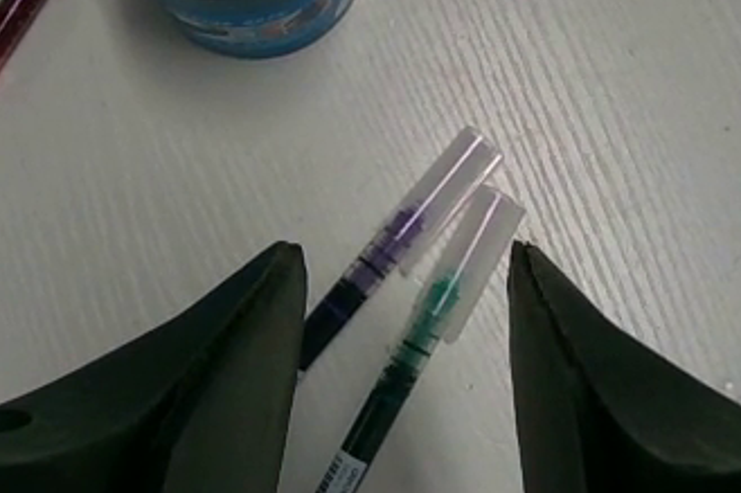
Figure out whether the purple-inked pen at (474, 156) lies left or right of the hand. Right, as far as I can tell.
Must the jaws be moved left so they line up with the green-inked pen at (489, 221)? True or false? False
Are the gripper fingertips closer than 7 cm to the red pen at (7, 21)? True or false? False
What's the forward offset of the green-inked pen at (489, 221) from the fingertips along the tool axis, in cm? Roughly 6.9 cm.
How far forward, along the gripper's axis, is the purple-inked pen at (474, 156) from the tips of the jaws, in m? Approximately 0.085 m.
